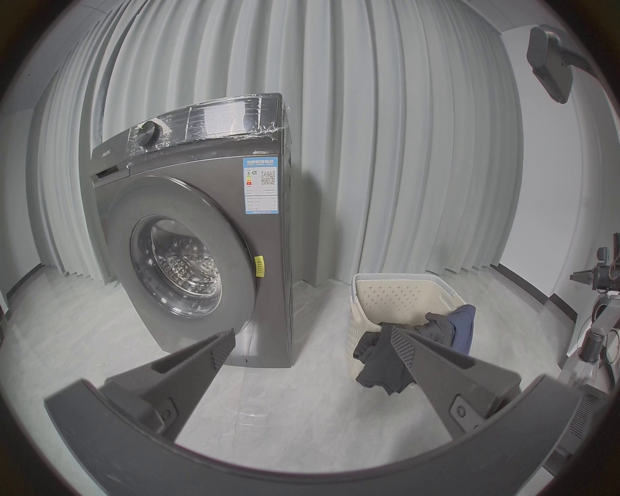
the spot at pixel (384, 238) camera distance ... 96.7cm
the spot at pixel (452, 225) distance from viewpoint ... 100.6cm
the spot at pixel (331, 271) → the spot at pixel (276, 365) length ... 69.7cm
